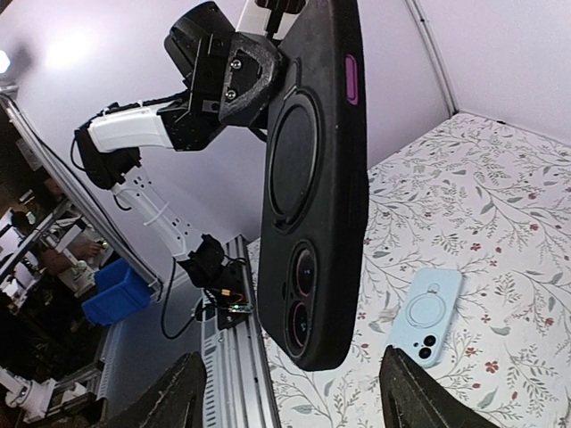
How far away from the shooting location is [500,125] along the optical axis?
0.591 m

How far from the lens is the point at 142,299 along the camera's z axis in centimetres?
79.0

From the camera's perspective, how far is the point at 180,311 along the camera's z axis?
691 millimetres

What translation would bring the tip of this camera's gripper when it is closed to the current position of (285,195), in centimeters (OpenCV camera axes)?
(-0.2, -5.9, 2.4)

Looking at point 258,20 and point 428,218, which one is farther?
point 428,218

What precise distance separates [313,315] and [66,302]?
411.4 cm

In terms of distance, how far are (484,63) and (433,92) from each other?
0.216 m

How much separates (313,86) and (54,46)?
2.633 ft

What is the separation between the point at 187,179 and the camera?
75.1 centimetres

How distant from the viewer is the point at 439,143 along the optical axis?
26.56 inches

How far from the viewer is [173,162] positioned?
0.723m

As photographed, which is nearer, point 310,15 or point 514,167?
point 310,15

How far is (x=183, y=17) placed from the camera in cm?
23.0

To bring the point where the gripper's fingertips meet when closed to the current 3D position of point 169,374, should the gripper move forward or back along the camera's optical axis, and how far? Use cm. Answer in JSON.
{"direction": "back", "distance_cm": 1.8}

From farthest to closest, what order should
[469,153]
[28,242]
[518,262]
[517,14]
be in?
[28,242], [469,153], [517,14], [518,262]

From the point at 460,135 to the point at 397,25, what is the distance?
0.338 metres

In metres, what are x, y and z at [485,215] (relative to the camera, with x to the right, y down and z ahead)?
(0.337, 0.005, 0.441)

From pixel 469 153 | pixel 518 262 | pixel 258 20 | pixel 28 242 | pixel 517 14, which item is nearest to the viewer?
pixel 258 20

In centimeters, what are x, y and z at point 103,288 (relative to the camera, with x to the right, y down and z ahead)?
(-62.2, 25.9, 88.4)

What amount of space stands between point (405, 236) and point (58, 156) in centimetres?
84.3

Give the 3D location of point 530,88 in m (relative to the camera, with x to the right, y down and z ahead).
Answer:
(0.514, -0.261, 0.462)

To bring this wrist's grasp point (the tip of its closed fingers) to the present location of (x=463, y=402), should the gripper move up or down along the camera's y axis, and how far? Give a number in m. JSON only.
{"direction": "down", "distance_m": 0.163}

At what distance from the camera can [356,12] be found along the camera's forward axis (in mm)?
92

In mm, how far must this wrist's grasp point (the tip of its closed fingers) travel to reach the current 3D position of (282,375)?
381

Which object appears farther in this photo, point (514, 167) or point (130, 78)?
point (130, 78)

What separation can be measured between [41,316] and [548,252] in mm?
4100

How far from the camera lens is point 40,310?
2611 mm
